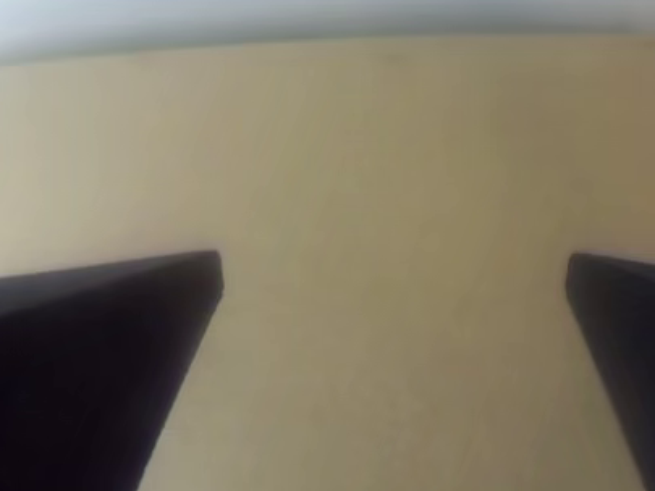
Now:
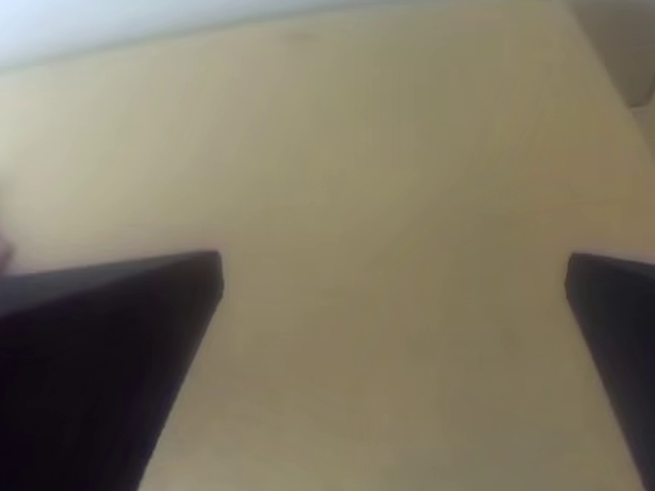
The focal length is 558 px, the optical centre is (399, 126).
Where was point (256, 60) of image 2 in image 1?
[342, 78]
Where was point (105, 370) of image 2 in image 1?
on the gripper
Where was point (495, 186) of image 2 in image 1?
[587, 245]
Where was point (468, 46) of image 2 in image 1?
[567, 87]
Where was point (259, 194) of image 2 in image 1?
[337, 226]
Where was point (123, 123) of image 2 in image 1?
[195, 129]
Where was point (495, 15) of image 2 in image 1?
[596, 56]
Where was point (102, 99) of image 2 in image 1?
[173, 99]
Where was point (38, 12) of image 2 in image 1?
out of view
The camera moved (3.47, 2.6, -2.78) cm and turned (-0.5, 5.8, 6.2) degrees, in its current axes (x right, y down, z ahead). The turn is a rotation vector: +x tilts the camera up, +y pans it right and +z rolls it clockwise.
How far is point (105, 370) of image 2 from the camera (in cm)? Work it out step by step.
Same point in image 1: it moves with the camera, so can't triangulate
Depth by eye ~ 6.5 cm
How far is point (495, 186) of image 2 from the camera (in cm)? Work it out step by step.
Same point in image 1: (587, 245)
Lens distortion: too large to triangulate
Depth by eye ~ 45.9 cm
